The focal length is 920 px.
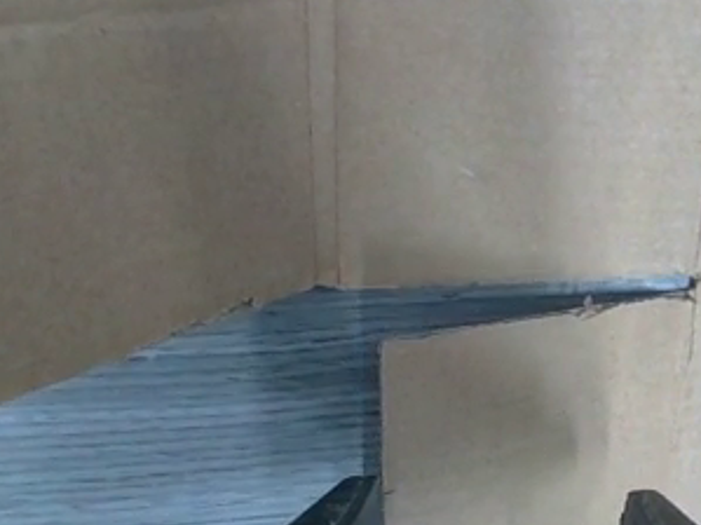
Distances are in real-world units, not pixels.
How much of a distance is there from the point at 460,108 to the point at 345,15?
0.021 metres

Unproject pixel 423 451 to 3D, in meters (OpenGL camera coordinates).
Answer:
(0.013, -0.033, -0.158)

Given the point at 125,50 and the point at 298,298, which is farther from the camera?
the point at 298,298

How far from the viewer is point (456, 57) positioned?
134 mm

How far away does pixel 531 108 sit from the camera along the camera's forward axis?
13.8cm

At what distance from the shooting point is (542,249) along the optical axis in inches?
5.76

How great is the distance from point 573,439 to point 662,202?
1.79 inches

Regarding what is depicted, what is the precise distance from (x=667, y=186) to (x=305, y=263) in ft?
0.192

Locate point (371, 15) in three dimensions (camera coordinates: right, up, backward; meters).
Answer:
(0.003, 0.033, -0.131)

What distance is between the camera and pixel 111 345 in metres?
0.123

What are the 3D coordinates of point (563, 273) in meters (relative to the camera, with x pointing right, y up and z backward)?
(0.035, -0.002, -0.148)

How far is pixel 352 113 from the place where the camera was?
0.445ft

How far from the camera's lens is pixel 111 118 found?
0.125 meters

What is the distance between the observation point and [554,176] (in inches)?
5.59

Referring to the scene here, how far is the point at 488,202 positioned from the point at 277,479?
0.059 metres

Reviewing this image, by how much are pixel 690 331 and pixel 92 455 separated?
0.102m

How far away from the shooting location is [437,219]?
0.468 ft

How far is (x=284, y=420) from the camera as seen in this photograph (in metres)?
0.153

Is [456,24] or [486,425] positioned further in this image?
[486,425]

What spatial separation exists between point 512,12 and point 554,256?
3.8cm
